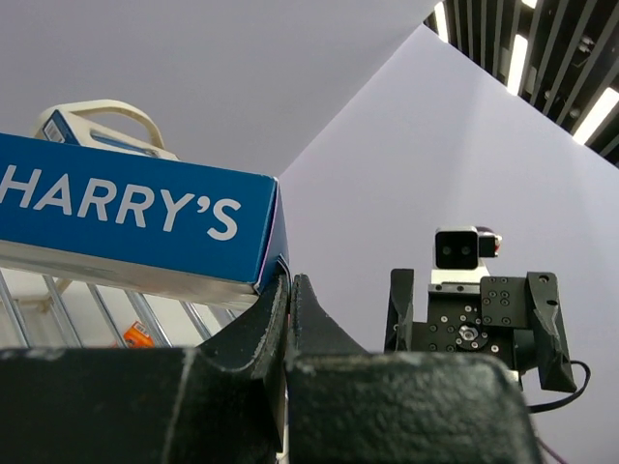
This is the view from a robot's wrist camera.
<question>Let me know whether the spot at pixel (486, 423) is farther from the camera than 0.01 m.</question>
<answer>Yes</answer>
<question>Estimate how far from the lens the spot at pixel (342, 304) is. No need to be exact.</question>
<answer>0.97 m</answer>
<question>Out of the spot at pixel (493, 189) and the spot at pixel (264, 301), which one is the farther away?</question>
<answer>The spot at pixel (493, 189)</answer>
